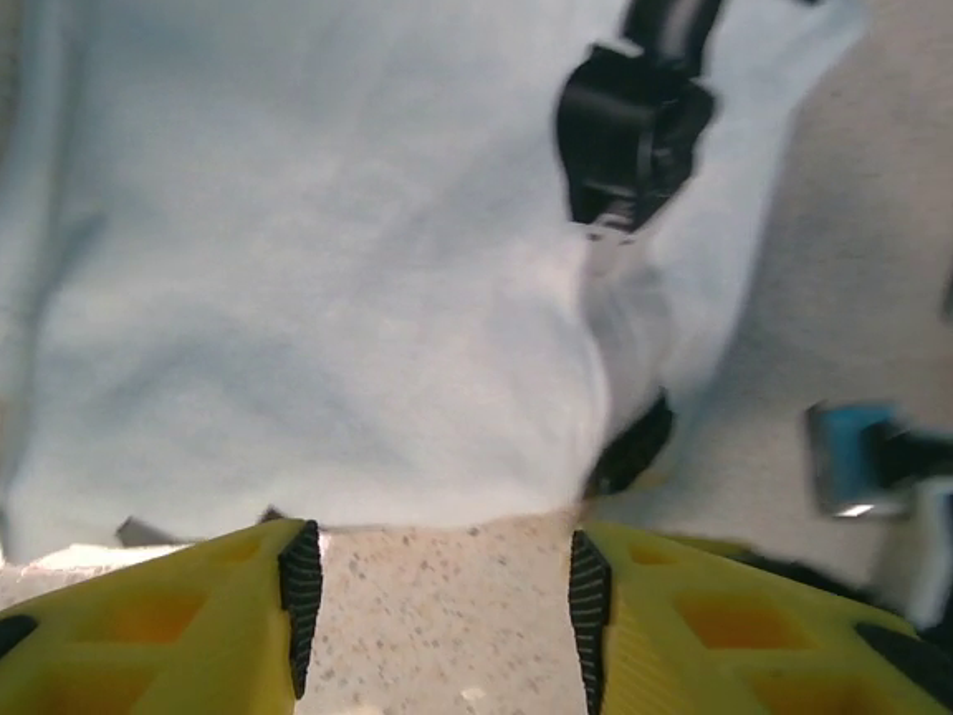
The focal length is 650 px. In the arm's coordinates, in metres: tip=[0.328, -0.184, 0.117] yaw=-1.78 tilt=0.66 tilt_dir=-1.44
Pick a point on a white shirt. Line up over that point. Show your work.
White shirt: pixel (318, 252)
Where the gripper would land: (227, 370)
Gap right in the image ≈ 0.028 m
Gap up in the image ≈ 0.028 m
Image right, in the arm's axes = (cos(yaw), sin(yaw)) = (cos(-1.78), sin(-1.78)) = (-0.208, -0.978)
Image up, in the arm's axes = (-sin(yaw), cos(yaw)) = (0.978, -0.208)
Move = gap right * image right + gap up * image up = 0.028 * (-0.208, -0.978) + 0.028 * (0.978, -0.208) = (0.022, -0.033) m
New position = tip + move = (0.328, -0.184) + (0.022, -0.033) = (0.350, -0.217) m
Distance to move = sqrt(0.022^2 + (-0.033)^2) = 0.040 m
Lined up before the move (within 0.02 m)? 0.040 >= 0.02, so no
